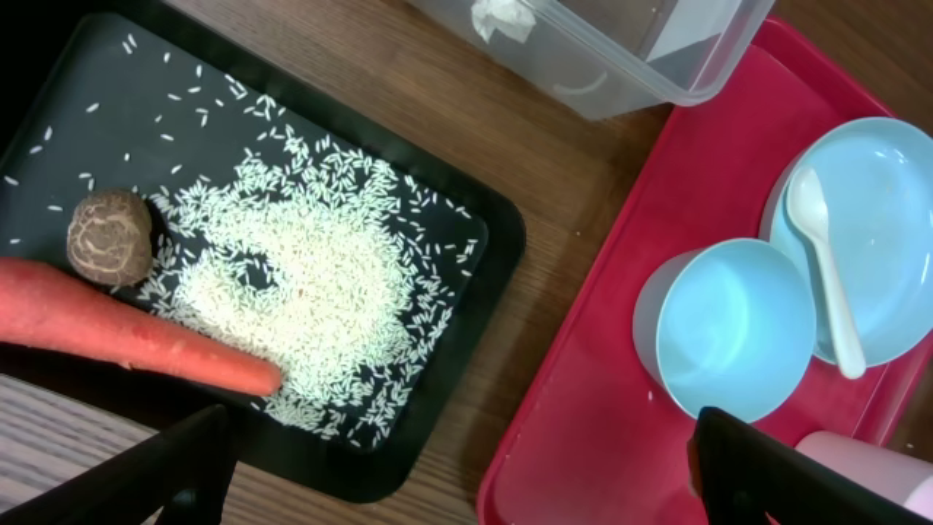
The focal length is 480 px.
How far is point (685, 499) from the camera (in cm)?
35.1
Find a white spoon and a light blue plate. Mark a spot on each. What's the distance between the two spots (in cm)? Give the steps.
White spoon: at (808, 212), depth: about 33.7 cm
Light blue plate: at (869, 159), depth: about 36.2 cm
Difference across the image: about 7.9 cm
Depth difference = 36.2 - 33.7 = 2.5 cm
Total distance = sqrt(difference across the image^2 + depth difference^2) = sqrt(7.9^2 + 2.5^2) = 8.3 cm
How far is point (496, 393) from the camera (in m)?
0.312
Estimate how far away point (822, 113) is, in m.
0.352
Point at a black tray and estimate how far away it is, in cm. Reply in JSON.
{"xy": [357, 474], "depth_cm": 28.4}
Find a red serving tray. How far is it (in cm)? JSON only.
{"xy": [588, 468], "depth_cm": 33.0}
